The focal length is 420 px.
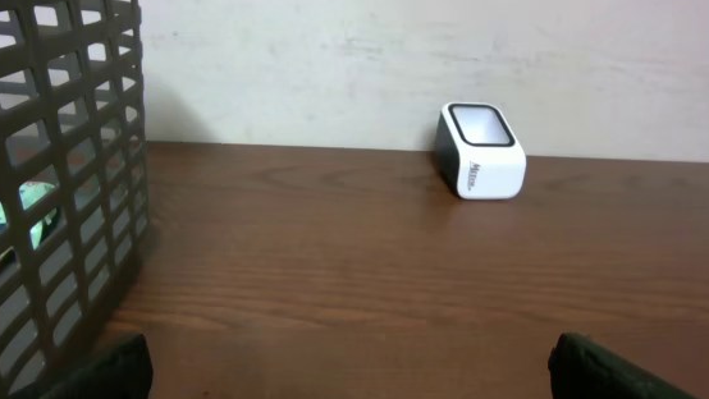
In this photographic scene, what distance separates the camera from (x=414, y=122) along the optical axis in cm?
61.2

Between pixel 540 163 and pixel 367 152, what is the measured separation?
0.269 meters

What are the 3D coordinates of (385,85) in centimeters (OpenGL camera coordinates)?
(4.3, 15.8, -58.0)

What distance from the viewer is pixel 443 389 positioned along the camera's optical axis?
11.02 inches

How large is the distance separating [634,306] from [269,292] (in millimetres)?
326

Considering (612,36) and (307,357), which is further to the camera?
(612,36)

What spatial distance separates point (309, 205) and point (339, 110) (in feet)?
0.594

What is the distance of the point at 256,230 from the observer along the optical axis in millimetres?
418

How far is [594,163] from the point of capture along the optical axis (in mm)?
666

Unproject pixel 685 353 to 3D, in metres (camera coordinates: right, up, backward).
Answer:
(0.265, -0.124, -0.331)

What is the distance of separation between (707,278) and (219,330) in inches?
18.66

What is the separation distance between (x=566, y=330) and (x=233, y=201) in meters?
0.349

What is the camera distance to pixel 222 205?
17.80 inches

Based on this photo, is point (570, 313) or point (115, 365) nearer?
point (115, 365)

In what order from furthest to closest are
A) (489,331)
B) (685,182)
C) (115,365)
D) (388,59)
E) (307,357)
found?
1. (685,182)
2. (388,59)
3. (489,331)
4. (307,357)
5. (115,365)

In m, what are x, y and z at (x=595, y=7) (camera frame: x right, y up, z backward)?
(0.321, 0.256, -0.560)

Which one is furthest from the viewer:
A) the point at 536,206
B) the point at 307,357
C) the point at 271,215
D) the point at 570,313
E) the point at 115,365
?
the point at 536,206

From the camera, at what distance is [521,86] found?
60.3cm

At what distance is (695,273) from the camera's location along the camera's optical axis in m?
0.429

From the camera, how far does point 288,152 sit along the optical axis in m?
0.584

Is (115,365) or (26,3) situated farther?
(26,3)

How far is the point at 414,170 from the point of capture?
574 mm

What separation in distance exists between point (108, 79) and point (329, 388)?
0.789 ft
